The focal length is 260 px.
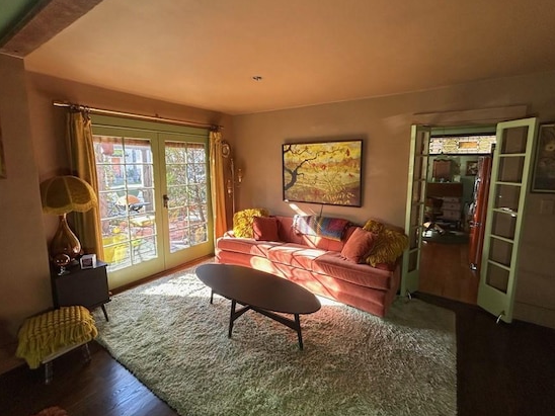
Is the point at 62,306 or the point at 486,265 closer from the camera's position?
the point at 62,306

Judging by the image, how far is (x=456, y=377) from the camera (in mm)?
1918

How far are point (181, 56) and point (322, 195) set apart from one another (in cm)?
250

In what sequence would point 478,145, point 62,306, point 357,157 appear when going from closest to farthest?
point 62,306 → point 357,157 → point 478,145

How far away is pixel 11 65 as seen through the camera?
1771 millimetres

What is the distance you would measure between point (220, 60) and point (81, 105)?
1730 millimetres

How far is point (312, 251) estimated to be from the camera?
3303mm

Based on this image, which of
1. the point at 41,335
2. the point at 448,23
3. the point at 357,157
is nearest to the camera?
the point at 448,23

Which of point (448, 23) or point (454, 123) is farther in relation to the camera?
point (454, 123)

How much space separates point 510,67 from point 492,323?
93.4 inches

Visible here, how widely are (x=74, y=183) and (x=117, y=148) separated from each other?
837 millimetres

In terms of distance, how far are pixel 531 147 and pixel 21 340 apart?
168 inches

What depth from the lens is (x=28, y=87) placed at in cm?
233

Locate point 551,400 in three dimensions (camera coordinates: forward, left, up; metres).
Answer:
(1.76, -1.79, -1.25)

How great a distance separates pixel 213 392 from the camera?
177 centimetres

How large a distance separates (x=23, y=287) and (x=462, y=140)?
7.57m

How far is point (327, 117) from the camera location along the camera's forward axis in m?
3.59

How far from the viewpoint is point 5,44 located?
1.58 metres

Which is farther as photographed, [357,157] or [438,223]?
[438,223]

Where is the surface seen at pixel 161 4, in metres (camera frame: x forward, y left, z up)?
(1.29, 0.60, 1.06)

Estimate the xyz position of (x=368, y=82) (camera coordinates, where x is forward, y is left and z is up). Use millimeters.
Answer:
(2633, -941, 1309)

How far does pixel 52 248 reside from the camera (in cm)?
244

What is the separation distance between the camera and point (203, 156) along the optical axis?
161 inches
